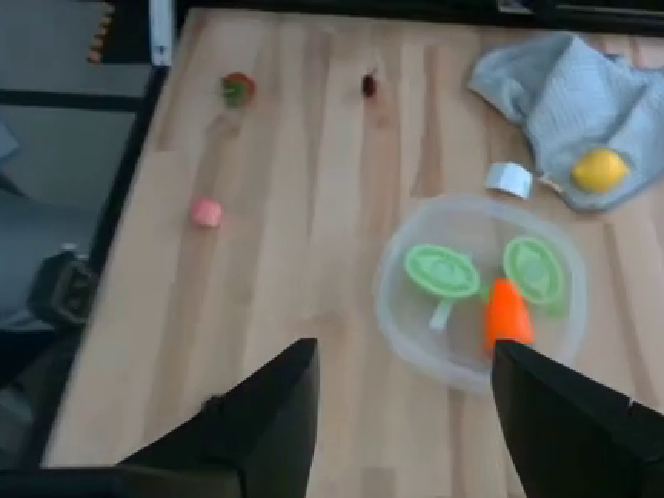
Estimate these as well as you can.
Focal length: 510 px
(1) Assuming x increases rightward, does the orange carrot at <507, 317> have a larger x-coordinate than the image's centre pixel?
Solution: yes
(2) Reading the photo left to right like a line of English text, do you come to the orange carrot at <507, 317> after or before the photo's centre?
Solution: after
